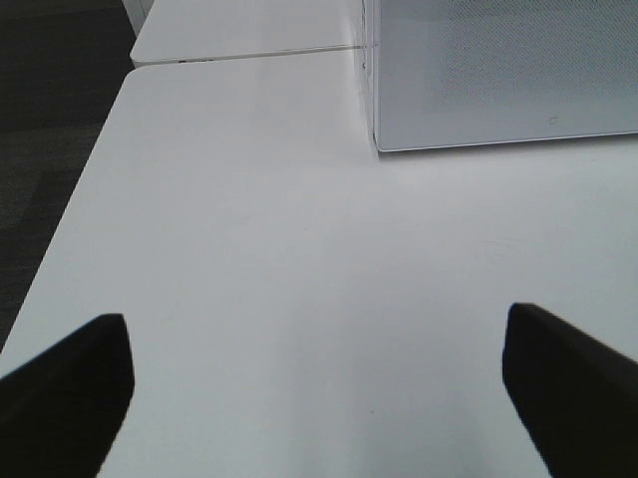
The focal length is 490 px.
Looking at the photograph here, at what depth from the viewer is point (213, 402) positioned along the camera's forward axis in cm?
37.4

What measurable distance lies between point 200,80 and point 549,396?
0.657 meters

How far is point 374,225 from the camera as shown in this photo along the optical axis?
47.7 cm

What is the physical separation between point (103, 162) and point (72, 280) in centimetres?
16.9

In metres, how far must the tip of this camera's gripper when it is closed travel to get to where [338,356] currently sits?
0.280

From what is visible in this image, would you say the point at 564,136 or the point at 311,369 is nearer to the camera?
the point at 311,369

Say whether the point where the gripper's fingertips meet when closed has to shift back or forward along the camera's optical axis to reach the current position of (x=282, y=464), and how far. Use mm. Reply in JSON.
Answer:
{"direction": "forward", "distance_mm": 219}

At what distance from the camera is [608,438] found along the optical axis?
83 millimetres

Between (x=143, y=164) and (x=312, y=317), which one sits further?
(x=143, y=164)

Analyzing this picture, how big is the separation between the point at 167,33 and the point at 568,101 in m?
0.588

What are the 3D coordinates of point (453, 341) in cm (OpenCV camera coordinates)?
(10.7, 9.8, 39.0)

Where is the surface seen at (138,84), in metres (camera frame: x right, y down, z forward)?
(-0.249, -0.186, 0.690)

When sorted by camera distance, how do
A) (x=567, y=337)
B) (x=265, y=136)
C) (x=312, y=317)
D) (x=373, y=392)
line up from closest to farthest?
1. (x=567, y=337)
2. (x=373, y=392)
3. (x=312, y=317)
4. (x=265, y=136)

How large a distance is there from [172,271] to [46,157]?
152.5 cm

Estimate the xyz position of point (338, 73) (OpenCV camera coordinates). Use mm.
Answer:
(29, -194, 662)

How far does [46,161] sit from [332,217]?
5.117 ft

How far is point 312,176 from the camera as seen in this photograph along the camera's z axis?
0.532 metres

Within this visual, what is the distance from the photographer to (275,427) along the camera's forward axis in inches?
14.05

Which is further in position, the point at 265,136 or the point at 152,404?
the point at 265,136

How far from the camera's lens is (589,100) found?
48.3 centimetres

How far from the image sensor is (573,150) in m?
0.520

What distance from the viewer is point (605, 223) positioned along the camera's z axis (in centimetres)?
45.3

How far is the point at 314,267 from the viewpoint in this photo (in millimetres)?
449

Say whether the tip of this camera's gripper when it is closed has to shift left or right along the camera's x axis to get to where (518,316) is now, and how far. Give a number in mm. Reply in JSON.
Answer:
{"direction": "right", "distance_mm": 46}

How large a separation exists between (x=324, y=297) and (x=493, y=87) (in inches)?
10.09

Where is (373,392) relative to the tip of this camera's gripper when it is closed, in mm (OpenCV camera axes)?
(42, 99, 247)

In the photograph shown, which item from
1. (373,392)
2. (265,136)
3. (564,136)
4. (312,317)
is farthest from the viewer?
(265,136)
